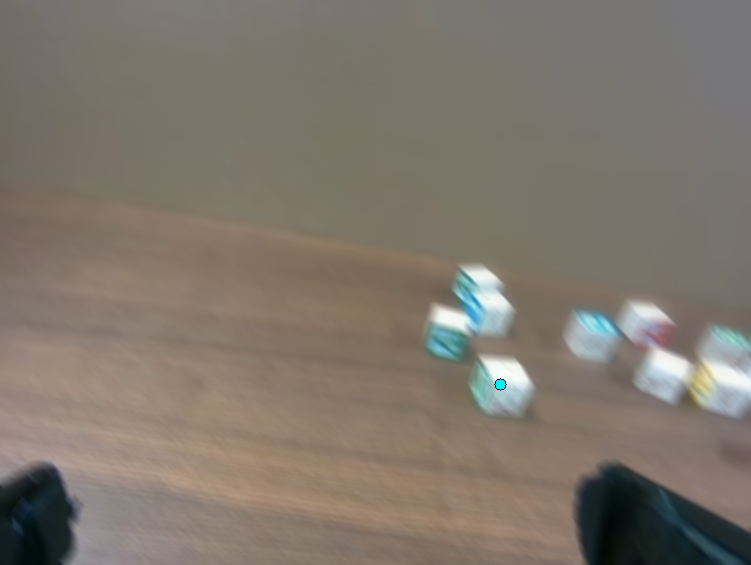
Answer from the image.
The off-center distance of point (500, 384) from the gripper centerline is 0.117 m to the right.
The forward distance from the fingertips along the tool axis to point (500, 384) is 0.247 m.
